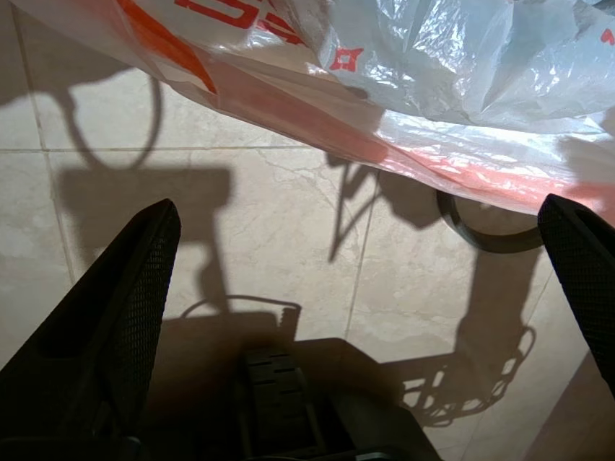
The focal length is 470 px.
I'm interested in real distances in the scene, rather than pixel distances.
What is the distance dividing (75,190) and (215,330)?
8.75 inches

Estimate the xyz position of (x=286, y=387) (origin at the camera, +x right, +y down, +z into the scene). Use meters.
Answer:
(-0.022, 0.167, 0.494)

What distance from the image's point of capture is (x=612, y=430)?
3.317 ft

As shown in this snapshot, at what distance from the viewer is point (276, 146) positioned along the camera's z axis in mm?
444

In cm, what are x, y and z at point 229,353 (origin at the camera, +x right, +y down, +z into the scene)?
(-9.5, 15.2, 57.2)

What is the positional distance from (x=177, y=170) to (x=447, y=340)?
0.46 metres

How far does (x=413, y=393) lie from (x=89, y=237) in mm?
525

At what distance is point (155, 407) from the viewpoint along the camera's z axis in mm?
589

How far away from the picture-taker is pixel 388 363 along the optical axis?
665 millimetres

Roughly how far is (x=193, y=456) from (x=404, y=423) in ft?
0.94

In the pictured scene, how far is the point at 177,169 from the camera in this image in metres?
0.43

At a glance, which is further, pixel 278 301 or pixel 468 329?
pixel 468 329

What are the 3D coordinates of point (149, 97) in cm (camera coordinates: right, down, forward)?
(-13.2, -11.1, 39.0)

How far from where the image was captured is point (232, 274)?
0.51 metres

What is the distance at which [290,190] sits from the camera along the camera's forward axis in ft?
1.55

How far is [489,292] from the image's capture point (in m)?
0.64

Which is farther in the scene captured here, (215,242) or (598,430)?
(598,430)

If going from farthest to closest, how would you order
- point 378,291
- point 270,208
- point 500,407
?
point 500,407, point 378,291, point 270,208

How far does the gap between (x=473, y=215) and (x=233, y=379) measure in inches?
13.58

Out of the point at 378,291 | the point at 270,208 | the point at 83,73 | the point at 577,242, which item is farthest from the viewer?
the point at 378,291

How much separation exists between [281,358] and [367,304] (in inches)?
5.28

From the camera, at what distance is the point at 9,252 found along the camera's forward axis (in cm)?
43.1
